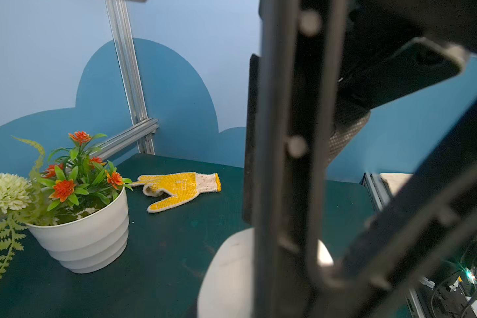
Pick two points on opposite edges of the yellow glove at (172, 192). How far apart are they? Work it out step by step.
Real span ≈ 18.1 cm
Endpoints: (144, 194), (221, 189)
Apparent span = √((221 - 144)² + (194 - 189)²) = 77 px
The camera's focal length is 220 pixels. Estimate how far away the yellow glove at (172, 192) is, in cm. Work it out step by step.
Depth = focal length · real span / apparent span = 220 · 18.1 / 77 = 51.7 cm
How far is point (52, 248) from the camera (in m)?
0.318
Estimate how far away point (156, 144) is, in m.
0.749
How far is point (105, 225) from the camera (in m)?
0.341
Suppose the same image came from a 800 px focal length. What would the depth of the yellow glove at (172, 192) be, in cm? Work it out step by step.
Depth = focal length · real span / apparent span = 800 · 18.1 / 77 = 188.1 cm
